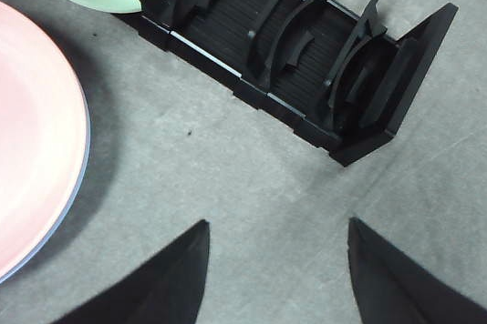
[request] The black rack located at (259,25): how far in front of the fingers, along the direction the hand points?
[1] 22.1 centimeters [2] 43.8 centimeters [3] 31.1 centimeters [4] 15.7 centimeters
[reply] 4
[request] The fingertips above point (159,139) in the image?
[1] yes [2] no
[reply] 2
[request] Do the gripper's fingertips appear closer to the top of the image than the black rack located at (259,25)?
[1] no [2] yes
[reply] 1
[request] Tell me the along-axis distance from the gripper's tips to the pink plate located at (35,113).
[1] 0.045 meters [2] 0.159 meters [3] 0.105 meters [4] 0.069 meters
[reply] 2
